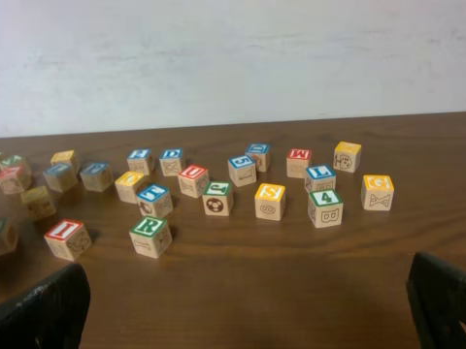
[request] To check whether a tray fits between them, you run a ruler from the block seen at x=68, y=240 toward the cube seen at x=377, y=188. Which way in the picture does it point, left or right?
[reply] right
[request] If the robot finishes with the block seen at x=68, y=240 and moves on to the cube seen at x=377, y=188, is its sideways motion in the image to the left or right?
[reply] right
